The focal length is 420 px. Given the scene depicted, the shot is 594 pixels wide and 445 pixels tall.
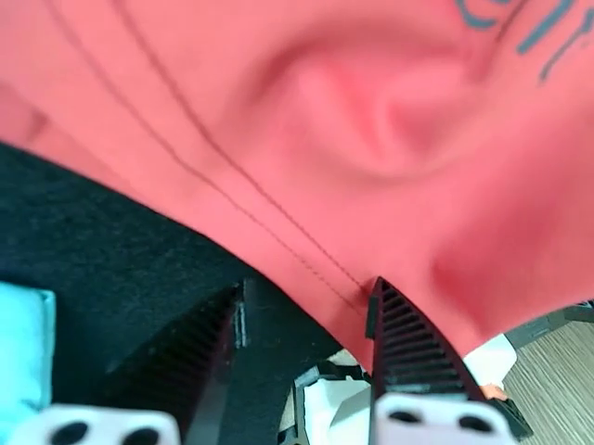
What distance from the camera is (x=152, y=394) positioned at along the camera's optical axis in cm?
8.2

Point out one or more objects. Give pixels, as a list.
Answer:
- red shirt (306,139)

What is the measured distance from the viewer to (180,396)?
0.271 feet

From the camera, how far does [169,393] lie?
0.271 ft

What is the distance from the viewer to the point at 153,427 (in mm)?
71

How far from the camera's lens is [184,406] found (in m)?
0.08

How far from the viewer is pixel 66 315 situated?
141mm

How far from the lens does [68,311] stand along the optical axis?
0.458ft

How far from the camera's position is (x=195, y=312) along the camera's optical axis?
0.11m

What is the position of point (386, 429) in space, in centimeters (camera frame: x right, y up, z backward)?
(1.7, -3.6, -7.2)
